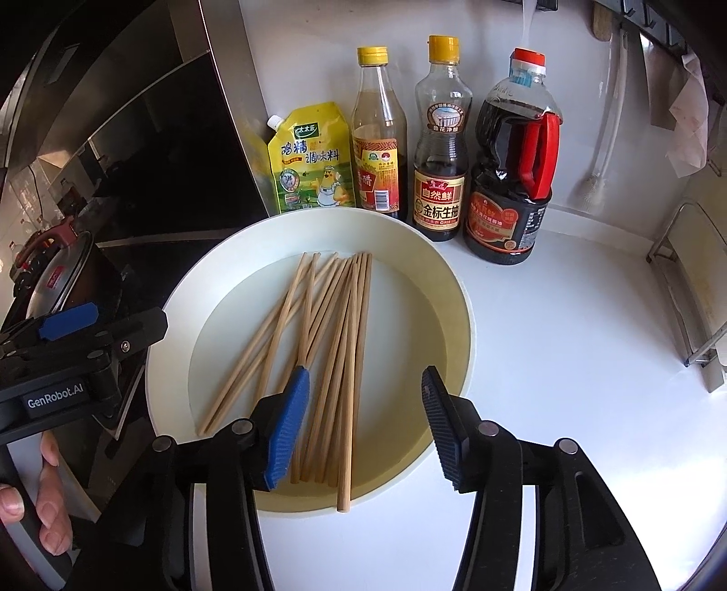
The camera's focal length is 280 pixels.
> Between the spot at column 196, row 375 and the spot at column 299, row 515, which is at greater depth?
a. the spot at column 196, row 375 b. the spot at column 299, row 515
a
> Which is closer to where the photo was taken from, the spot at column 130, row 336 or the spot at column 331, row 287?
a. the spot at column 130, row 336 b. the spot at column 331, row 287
a
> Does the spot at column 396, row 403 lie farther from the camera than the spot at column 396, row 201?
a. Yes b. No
b
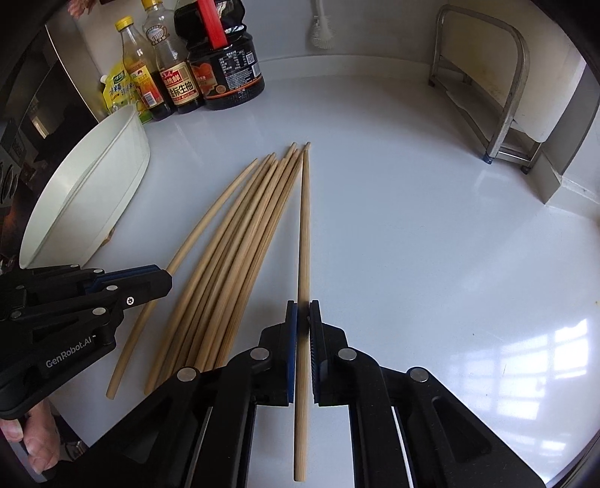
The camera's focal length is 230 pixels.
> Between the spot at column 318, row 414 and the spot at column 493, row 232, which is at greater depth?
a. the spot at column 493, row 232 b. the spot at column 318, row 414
a
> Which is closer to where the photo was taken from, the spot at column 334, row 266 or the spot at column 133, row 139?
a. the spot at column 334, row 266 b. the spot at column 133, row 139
a
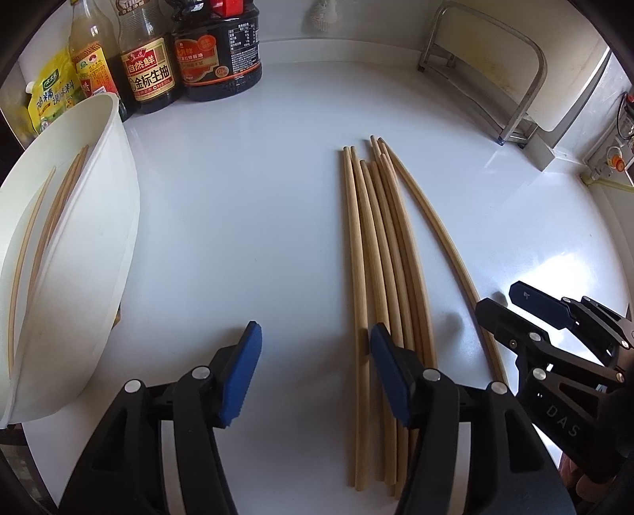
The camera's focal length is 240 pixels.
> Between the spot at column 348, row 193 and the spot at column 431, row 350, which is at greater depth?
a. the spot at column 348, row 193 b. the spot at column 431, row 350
a
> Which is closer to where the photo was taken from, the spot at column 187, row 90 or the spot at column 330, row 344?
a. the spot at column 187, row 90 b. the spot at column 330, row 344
b
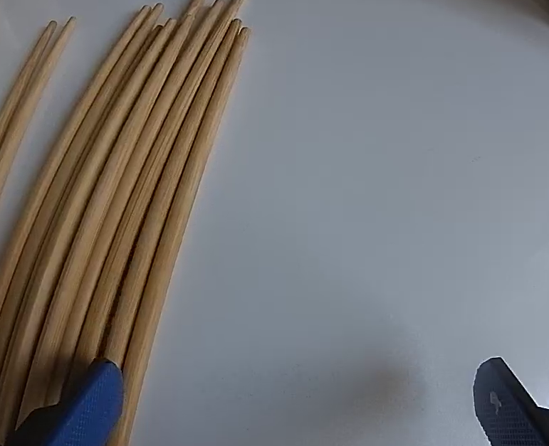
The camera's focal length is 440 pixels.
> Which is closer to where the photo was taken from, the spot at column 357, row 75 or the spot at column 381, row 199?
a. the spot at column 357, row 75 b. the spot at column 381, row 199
b
